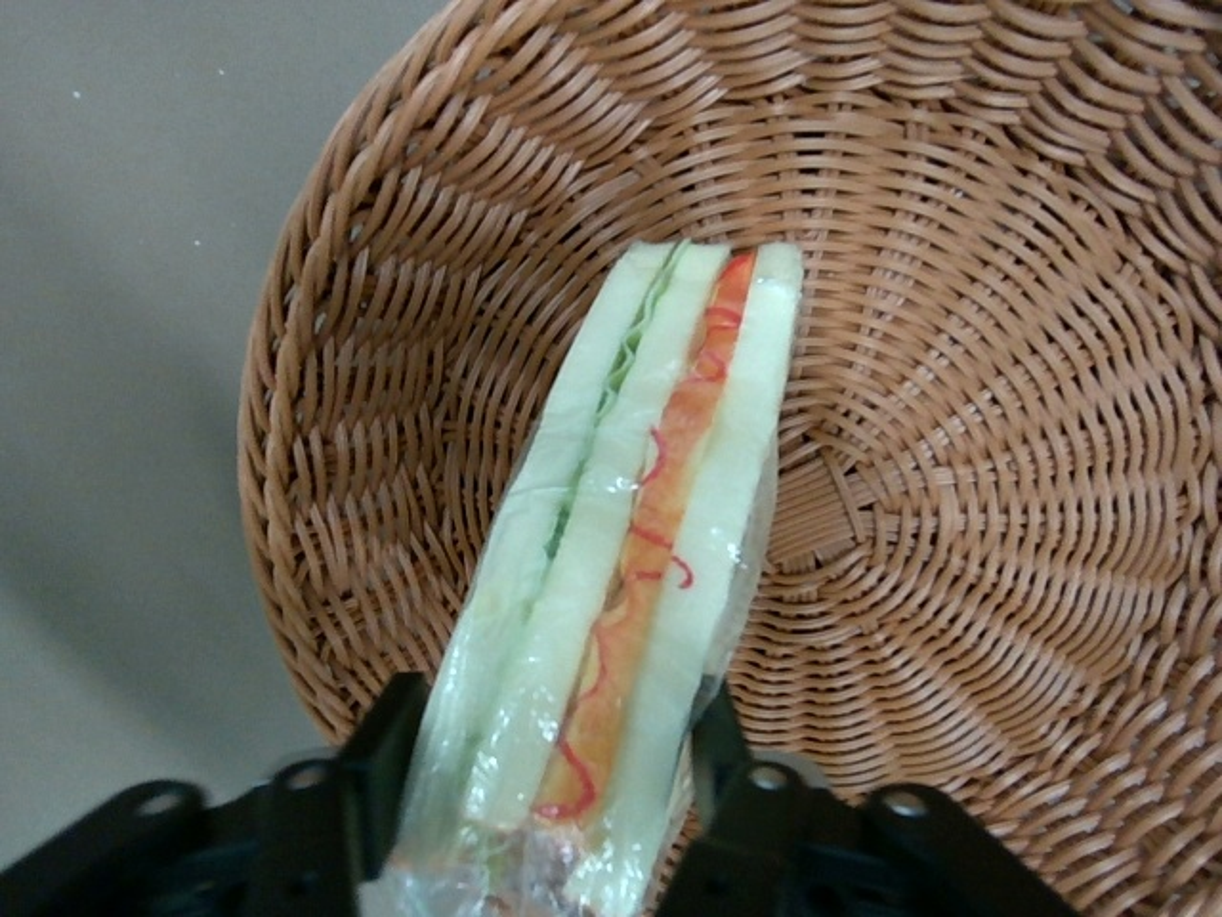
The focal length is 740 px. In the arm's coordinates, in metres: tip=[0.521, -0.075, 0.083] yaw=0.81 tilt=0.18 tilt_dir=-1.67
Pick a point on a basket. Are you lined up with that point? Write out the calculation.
Basket: pixel (953, 287)
Spot straight below the gripper: (561, 705)
Error right in the image: about 0.093 m
Error up in the image: about 0.087 m
Image right, in the arm's axes = (cos(yaw), sin(yaw)) = (cos(0.81), sin(0.81)) = (0.689, 0.724)
Image up, in the arm's axes = (-sin(yaw), cos(yaw)) = (-0.724, 0.689)
Move = error right * image right + error up * image up = 0.093 * (0.689, 0.724) + 0.087 * (-0.724, 0.689) = (0.001, 0.127) m
Goal = tip + move = (0.521, -0.075) + (0.001, 0.127) = (0.522, 0.052) m
Distance to move = sqrt(0.001^2 + 0.127^2) = 0.127 m
Lined up (within 0.02 m)? 0.127 >= 0.02, so no
